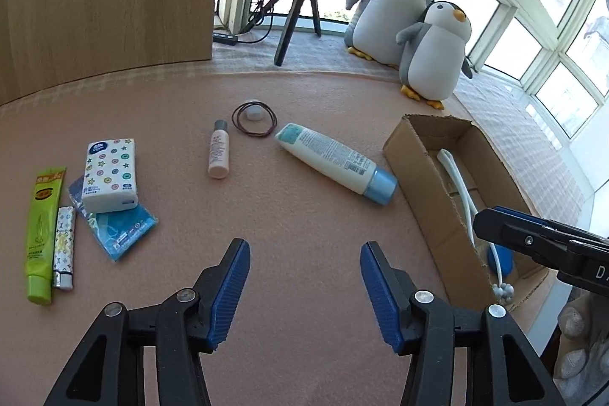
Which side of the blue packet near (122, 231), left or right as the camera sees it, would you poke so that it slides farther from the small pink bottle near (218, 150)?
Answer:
right
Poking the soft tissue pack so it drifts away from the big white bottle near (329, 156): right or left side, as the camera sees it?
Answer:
right
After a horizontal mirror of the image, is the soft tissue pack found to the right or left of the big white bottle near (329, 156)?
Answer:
right
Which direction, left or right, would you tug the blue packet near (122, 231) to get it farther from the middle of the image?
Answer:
left
